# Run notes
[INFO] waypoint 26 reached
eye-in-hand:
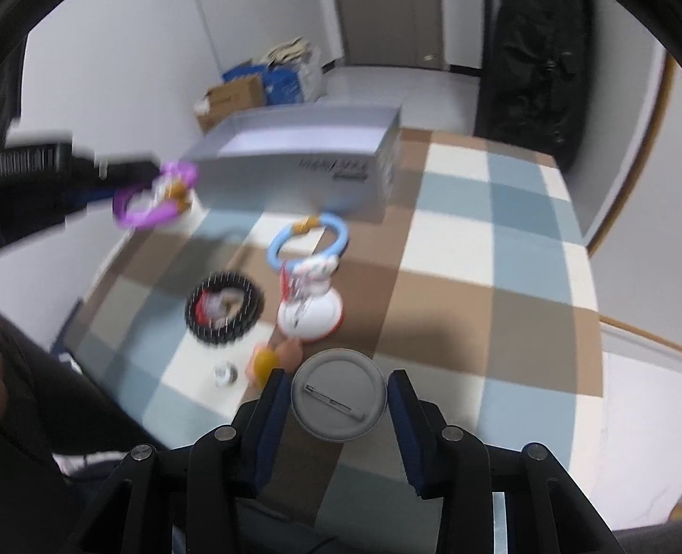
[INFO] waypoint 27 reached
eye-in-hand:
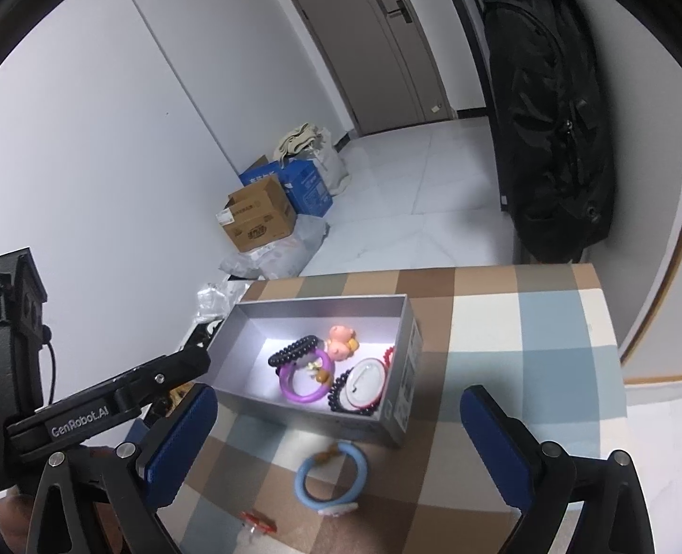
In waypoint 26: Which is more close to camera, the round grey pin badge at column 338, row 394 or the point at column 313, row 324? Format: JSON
{"value": "round grey pin badge at column 338, row 394"}
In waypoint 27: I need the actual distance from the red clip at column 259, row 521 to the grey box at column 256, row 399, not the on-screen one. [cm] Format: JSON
{"value_cm": 10.2}
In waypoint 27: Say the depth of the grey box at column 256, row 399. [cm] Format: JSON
{"value_cm": 18.5}
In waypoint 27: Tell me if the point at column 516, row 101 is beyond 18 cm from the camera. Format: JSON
{"value": true}
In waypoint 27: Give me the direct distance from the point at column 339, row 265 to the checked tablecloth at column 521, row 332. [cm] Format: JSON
{"value_cm": 90.9}
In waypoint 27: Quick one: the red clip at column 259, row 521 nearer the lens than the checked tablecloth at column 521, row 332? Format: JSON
{"value": true}
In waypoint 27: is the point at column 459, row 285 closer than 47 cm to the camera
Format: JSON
{"value": true}
